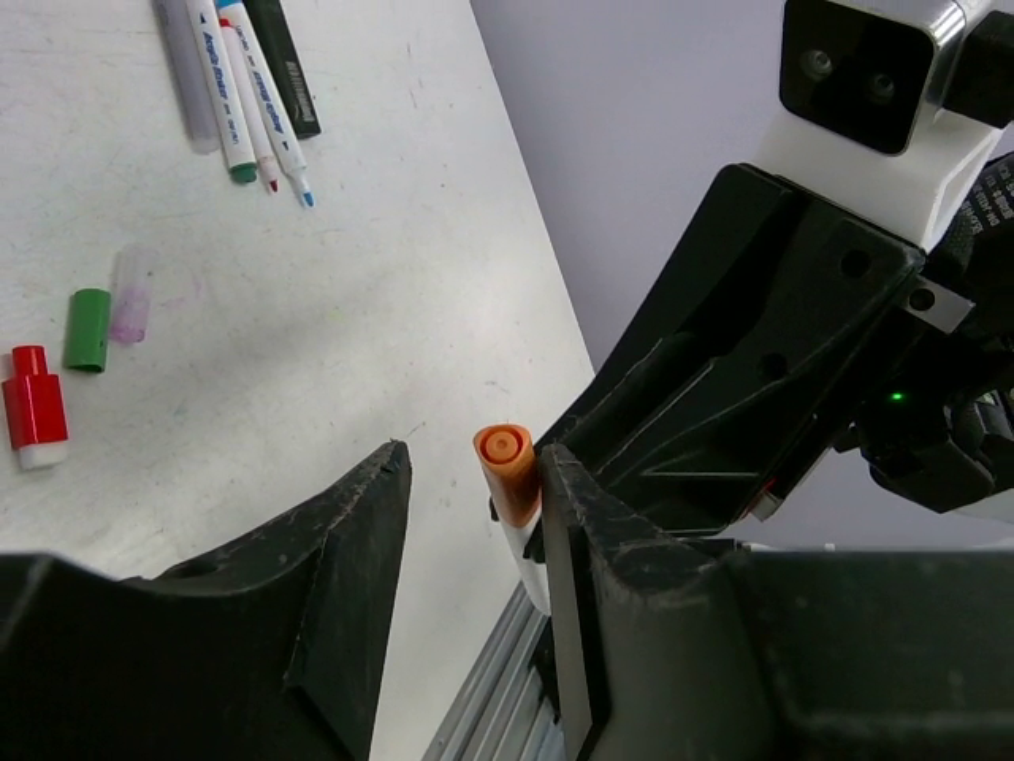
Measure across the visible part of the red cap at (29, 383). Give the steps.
Real size ≈ 3.4 cm
Edges: (23, 345), (40, 442)
Apparent size = √((40 − 23)² + (442 − 345)²) = 98 px
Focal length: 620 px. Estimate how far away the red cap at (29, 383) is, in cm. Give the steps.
Distance = focal length × real size ÷ apparent size = 620 × 3.4 ÷ 98 = 21.5 cm
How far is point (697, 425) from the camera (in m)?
0.164
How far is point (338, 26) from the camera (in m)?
0.414
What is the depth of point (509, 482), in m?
0.135
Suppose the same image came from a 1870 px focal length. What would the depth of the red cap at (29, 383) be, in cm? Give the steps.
Distance = focal length × real size ÷ apparent size = 1870 × 3.4 ÷ 98 = 64.9 cm
